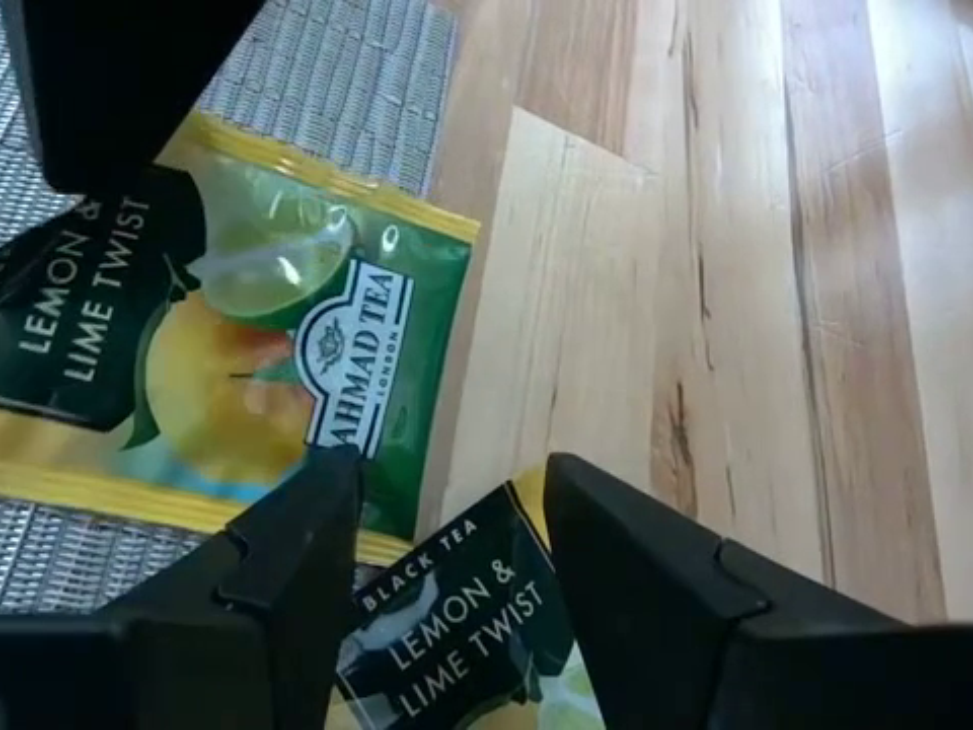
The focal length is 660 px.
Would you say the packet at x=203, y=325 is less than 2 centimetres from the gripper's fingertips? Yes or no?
No.
